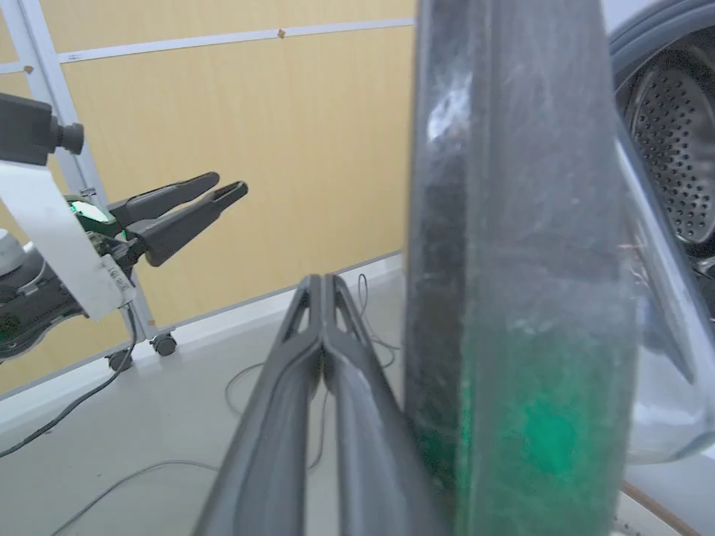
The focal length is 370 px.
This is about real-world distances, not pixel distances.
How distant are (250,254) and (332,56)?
60.1 centimetres

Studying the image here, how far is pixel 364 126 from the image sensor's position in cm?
112.7

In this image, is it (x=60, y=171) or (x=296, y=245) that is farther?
(x=296, y=245)

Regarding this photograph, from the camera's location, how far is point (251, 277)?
3.604ft

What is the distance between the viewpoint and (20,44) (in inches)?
24.72

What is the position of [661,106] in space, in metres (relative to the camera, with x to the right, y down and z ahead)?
(0.276, -0.148, 0.350)

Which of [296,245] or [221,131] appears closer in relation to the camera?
[221,131]

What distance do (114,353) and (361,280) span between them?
0.78m

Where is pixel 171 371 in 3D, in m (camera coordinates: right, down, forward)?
(-0.485, 0.272, 0.904)

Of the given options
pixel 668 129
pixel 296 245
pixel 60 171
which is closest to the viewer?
pixel 668 129

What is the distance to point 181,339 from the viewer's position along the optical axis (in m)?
1.02

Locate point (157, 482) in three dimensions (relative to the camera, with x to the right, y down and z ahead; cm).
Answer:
(-36.7, 39.7, 62.9)

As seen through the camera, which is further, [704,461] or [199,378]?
[199,378]

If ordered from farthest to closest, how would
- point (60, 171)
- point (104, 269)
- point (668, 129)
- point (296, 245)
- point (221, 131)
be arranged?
point (296, 245), point (221, 131), point (60, 171), point (668, 129), point (104, 269)

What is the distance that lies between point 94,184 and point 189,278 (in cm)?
33.7

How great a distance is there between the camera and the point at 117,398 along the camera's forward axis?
830 mm

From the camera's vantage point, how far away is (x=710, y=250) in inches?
14.39

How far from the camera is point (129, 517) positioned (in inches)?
22.47

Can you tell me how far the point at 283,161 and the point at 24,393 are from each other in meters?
0.94

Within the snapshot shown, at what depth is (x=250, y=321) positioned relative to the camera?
108.7 cm

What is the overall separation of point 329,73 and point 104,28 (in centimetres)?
54.7

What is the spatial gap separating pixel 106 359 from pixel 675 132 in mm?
1245

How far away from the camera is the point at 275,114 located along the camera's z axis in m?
0.96
